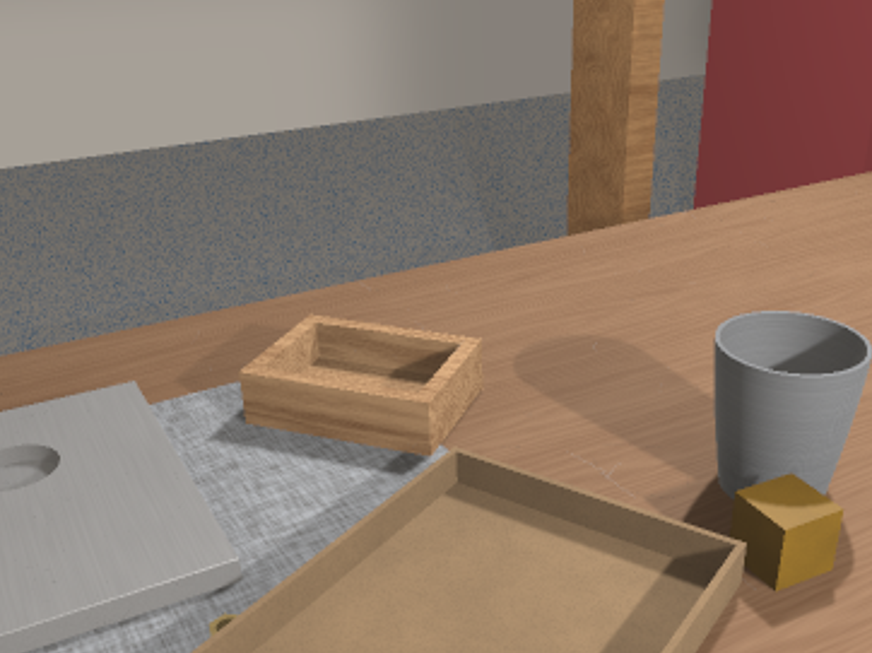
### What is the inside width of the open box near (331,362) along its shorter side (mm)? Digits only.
58

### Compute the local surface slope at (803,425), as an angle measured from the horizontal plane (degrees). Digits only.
84

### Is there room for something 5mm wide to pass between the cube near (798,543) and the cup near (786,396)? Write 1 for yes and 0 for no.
1

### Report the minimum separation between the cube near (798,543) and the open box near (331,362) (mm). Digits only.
151

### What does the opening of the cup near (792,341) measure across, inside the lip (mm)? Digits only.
63

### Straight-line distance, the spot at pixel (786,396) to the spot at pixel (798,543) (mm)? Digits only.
61

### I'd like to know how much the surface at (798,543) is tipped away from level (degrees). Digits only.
90

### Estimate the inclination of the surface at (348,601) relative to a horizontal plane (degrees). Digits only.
0

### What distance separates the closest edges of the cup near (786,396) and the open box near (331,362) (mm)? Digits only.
130

